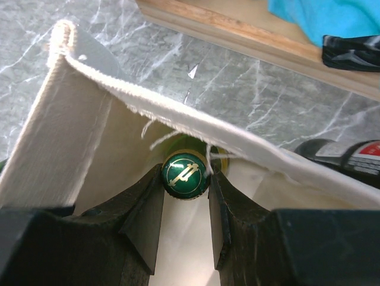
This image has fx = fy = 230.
Q1. Looking at this photo, what's the depth of pixel x=113, y=87 in mm? Answer in JSON.
A1. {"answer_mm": 63}

Q2. Looking at this photo, what's the depth of pixel x=26, y=48 in mm? Answer in JSON.
A2. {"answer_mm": 328}

Q3. Looking at this photo, what's the depth of pixel x=258, y=65 in mm? Answer in JSON.
A3. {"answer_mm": 316}

Q4. Looking at this photo, what's the depth of pixel x=34, y=188 in mm? Answer in JSON.
A4. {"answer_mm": 73}

Q5. Looking at this photo, what's the depth of pixel x=134, y=41 in mm? Answer in JSON.
A5. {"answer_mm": 322}

Q6. Looking at this photo, what's the depth of pixel x=353, y=89 in mm? Answer in JSON.
A6. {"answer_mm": 303}

Q7. From the camera, how far is pixel x=267, y=41 in mm? Answer in JSON.
A7. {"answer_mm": 265}

